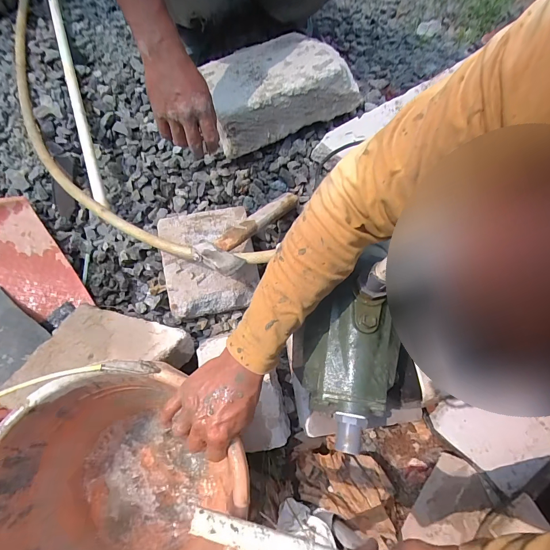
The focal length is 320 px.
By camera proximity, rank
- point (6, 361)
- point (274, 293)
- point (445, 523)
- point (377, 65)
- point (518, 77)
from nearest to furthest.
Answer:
1. point (518, 77)
2. point (274, 293)
3. point (445, 523)
4. point (6, 361)
5. point (377, 65)

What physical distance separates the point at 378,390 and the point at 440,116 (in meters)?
0.297

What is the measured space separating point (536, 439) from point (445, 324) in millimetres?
261

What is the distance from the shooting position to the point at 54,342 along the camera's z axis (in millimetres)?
552

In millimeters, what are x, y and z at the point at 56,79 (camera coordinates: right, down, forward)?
(-497, -445, 732)

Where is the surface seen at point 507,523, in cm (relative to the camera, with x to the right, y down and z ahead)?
(34.6, 37.0, 47.9)

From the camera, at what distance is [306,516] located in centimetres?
50.6

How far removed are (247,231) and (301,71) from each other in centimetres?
32.0

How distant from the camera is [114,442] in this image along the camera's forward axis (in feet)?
1.595

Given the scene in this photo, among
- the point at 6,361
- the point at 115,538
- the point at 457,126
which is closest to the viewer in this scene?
the point at 457,126

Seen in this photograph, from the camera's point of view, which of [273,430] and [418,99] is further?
[273,430]

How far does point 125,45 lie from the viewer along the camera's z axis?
775mm

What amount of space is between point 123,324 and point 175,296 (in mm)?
99

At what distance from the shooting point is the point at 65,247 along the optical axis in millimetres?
694

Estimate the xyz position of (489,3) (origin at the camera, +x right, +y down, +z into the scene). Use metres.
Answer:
(0.760, -0.962, 1.140)

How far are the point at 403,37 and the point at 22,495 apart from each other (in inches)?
52.98

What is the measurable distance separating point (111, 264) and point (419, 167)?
2.062ft

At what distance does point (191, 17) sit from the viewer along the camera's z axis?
61.4 cm

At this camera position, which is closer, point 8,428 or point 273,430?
point 8,428

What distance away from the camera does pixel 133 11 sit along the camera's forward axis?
396 millimetres

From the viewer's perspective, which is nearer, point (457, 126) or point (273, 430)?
point (457, 126)

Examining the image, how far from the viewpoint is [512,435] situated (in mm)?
532

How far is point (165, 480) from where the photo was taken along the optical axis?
47.1cm
